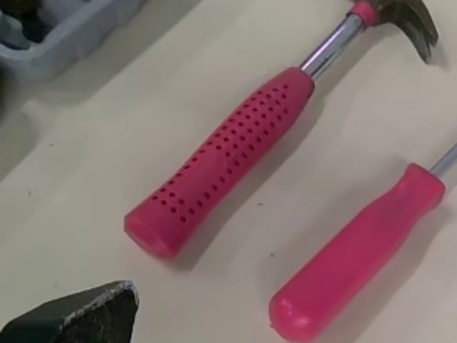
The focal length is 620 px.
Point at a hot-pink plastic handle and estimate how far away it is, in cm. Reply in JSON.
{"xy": [168, 218], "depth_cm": 21.8}
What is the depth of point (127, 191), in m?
0.235
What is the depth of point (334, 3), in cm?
28.9
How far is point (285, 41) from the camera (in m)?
0.275
